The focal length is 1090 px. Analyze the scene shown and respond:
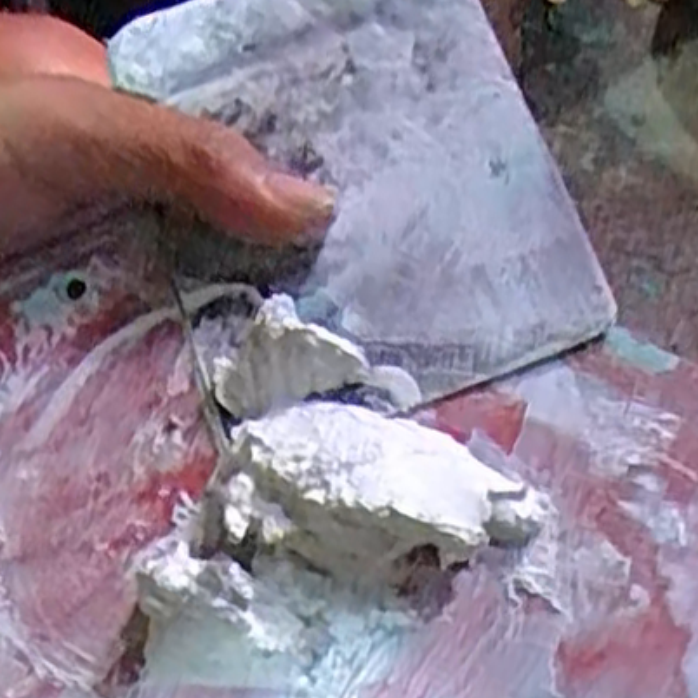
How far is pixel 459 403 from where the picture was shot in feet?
0.653

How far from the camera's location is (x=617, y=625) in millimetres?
184

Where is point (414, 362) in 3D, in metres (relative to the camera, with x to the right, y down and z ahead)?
(0.012, 0.002, 0.203)

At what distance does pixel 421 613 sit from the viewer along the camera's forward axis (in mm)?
188

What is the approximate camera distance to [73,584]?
199 millimetres

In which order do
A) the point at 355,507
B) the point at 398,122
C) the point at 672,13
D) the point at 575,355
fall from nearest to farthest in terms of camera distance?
the point at 355,507
the point at 575,355
the point at 398,122
the point at 672,13

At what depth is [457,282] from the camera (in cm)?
20.8

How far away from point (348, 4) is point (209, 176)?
5.2 centimetres

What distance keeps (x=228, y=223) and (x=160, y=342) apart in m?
0.027

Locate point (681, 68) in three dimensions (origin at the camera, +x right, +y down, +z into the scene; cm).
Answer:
(23.4, -19.8, 77.6)

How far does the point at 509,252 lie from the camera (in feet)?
0.675

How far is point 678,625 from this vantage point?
0.183 metres

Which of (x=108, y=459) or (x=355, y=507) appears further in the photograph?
(x=108, y=459)

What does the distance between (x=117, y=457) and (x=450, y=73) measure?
10.1 cm

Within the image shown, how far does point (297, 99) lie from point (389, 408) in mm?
70

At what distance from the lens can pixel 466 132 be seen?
0.216 metres

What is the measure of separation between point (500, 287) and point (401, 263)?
0.064 ft

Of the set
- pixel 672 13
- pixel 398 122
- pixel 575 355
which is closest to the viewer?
pixel 575 355

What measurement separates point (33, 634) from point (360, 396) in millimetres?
73

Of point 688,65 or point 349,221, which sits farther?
point 688,65

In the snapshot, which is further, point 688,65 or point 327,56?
point 688,65

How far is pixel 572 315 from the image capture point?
201 mm

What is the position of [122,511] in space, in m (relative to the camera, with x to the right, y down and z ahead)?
(-0.042, 0.030, 0.203)
